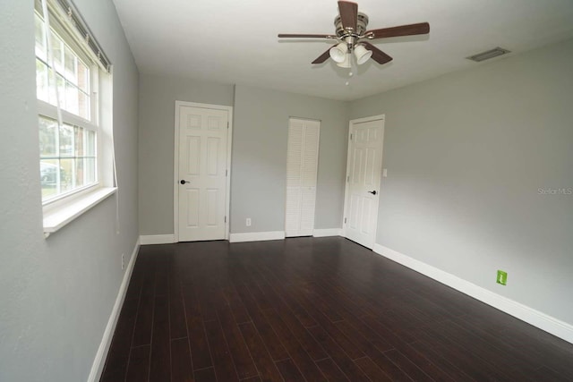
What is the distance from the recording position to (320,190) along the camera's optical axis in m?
5.14

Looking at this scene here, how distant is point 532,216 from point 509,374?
4.71ft

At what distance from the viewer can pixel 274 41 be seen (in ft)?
8.84

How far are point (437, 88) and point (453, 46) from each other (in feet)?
3.08

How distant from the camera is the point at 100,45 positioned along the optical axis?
179 centimetres

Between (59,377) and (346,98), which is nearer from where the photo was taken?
(59,377)

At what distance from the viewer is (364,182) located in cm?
471

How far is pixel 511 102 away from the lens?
2.74 meters

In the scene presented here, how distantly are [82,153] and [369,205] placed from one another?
391cm

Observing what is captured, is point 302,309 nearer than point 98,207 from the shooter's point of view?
No

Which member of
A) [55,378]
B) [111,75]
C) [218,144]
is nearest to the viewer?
[55,378]

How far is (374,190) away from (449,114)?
1548 mm

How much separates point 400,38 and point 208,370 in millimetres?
3052

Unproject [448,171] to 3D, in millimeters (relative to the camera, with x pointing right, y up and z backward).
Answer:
(1943, 237, -3348)

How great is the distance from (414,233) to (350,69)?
2.29 meters

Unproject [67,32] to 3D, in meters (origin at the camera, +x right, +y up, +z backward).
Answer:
(-1.11, 0.81, -1.42)

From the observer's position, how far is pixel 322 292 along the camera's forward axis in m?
2.94

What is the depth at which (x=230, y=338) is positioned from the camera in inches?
83.8

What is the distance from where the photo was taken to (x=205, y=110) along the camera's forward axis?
435 centimetres

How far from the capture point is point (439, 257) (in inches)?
135

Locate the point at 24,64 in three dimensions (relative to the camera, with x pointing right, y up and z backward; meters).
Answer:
(-0.78, 0.38, -0.83)

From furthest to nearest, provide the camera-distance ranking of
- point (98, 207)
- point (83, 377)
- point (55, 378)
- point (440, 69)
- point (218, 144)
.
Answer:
1. point (218, 144)
2. point (440, 69)
3. point (98, 207)
4. point (83, 377)
5. point (55, 378)

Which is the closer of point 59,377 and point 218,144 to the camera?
point 59,377
